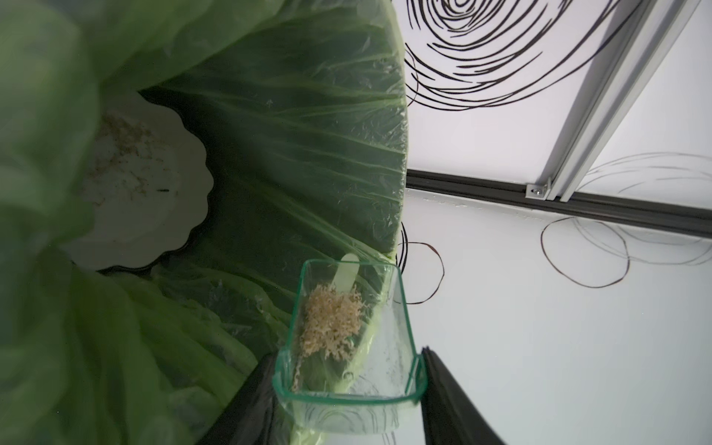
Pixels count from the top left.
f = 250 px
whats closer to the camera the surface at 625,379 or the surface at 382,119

In the comparison between the surface at 625,379 and the surface at 382,119, the closer to the camera is the surface at 382,119.

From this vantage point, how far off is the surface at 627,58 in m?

The z-distance from the camera to the surface at 627,58 is 0.252 m.

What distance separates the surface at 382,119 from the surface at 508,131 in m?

The 3D distance between the surface at 382,119 and the surface at 508,131 comes to 0.339 m.

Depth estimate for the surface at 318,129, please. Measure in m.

The camera is separated from the surface at 318,129 by 0.189 m.

